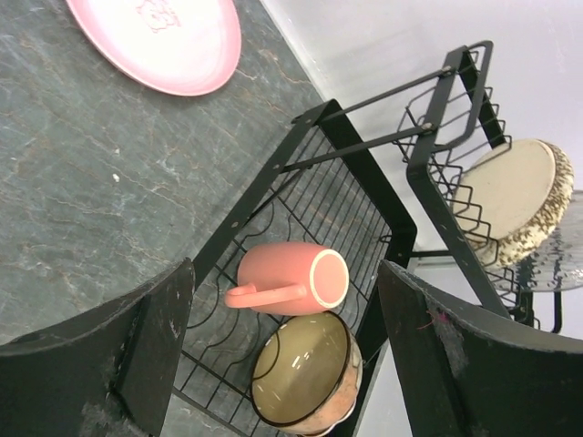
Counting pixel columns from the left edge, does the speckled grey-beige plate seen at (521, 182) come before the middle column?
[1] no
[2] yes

[1]

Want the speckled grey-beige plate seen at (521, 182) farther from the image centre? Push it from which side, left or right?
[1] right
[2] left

[2]

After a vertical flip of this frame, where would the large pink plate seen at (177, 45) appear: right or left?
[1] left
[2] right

[1]

